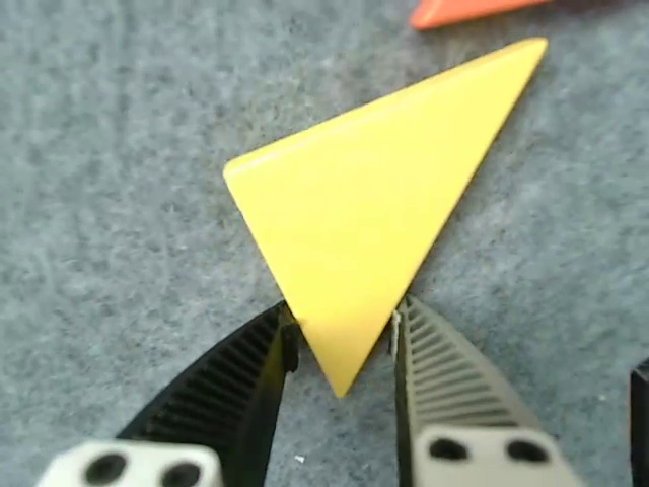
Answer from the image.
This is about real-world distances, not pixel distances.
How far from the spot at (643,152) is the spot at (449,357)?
Approx. 67 mm
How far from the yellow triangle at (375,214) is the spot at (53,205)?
Approx. 69 mm
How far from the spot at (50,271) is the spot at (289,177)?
Approx. 59 mm
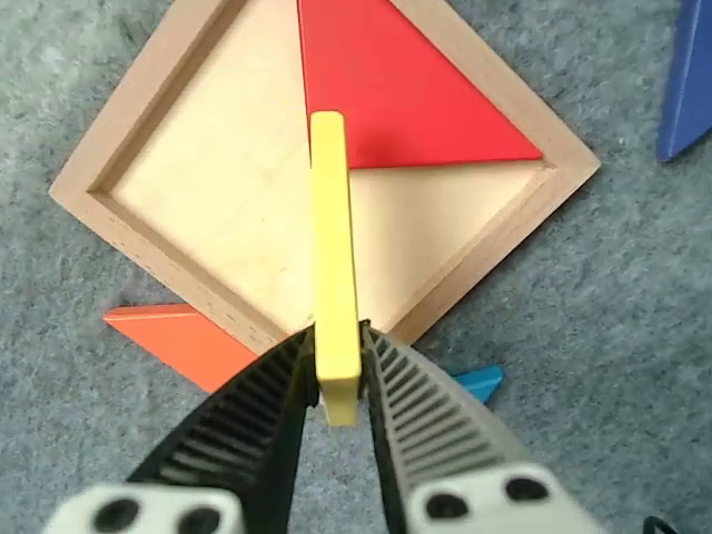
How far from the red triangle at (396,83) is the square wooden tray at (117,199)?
Approx. 95 mm
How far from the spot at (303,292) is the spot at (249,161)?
Approx. 46 mm
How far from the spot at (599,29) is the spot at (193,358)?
Approx. 162 mm
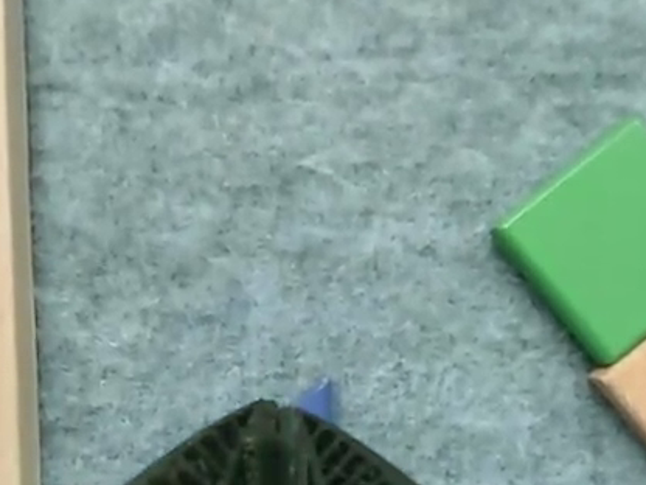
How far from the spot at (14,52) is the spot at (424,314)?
Approx. 98 mm
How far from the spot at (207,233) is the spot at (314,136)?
Approx. 30 mm
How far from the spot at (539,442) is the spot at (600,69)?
Approx. 77 mm
